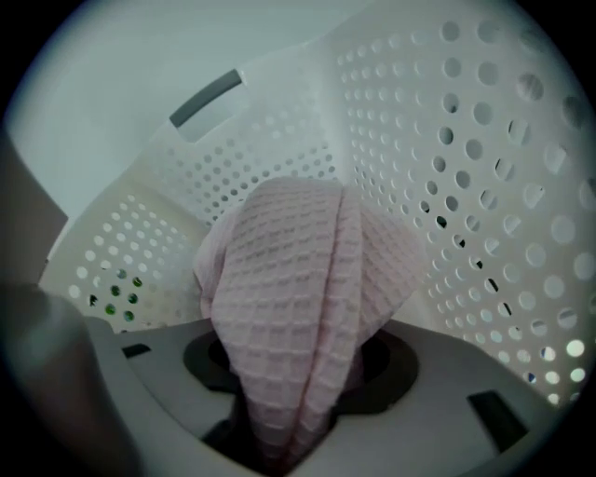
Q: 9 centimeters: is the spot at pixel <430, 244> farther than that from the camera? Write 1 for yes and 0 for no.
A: 1
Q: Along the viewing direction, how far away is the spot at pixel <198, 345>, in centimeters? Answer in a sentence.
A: Along the camera's viewing axis, the spot at pixel <198, 345> is 5.7 centimeters out.
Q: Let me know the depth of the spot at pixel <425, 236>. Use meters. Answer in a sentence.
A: Along the camera's viewing axis, the spot at pixel <425, 236> is 0.167 meters out.
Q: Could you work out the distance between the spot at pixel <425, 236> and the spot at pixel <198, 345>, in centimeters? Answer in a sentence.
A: Taking depth into account, the spot at pixel <425, 236> and the spot at pixel <198, 345> are 27.1 centimeters apart.
